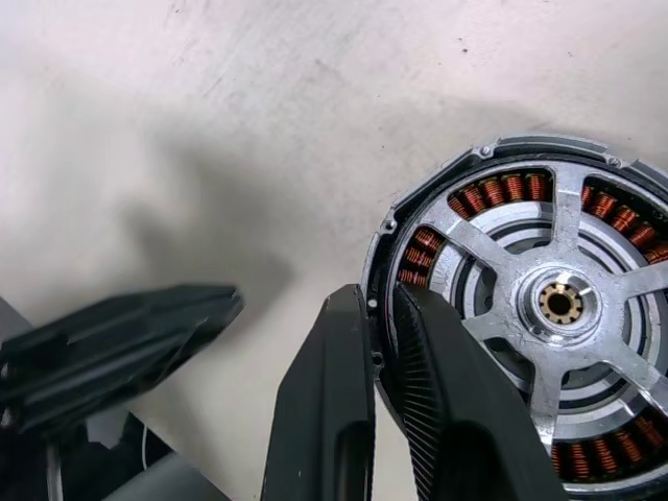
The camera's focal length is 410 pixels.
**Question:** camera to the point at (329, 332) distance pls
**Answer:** About 7.4 cm.

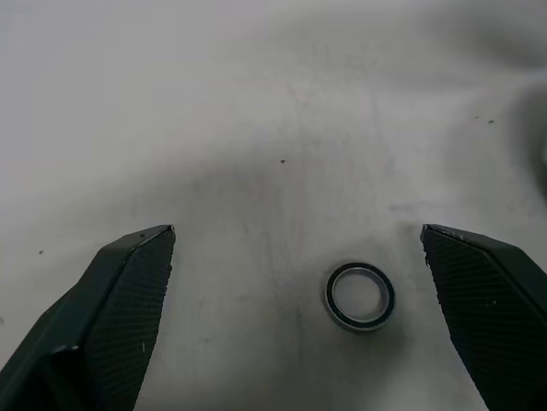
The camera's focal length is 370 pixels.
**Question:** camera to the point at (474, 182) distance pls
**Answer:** About 12.5 cm.

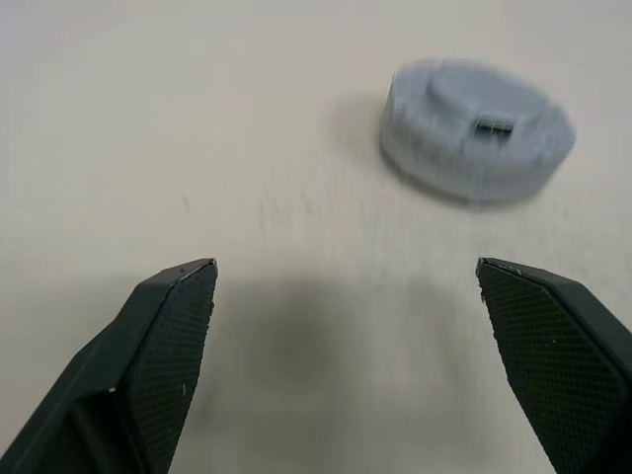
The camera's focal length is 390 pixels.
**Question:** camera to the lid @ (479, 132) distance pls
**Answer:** About 14.1 cm.

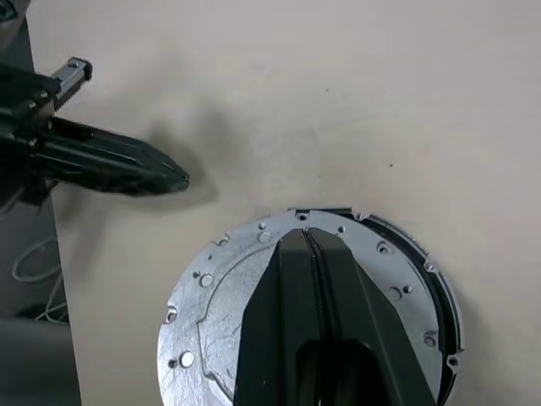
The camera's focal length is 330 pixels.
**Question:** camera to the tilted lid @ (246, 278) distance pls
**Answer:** About 11.5 cm.

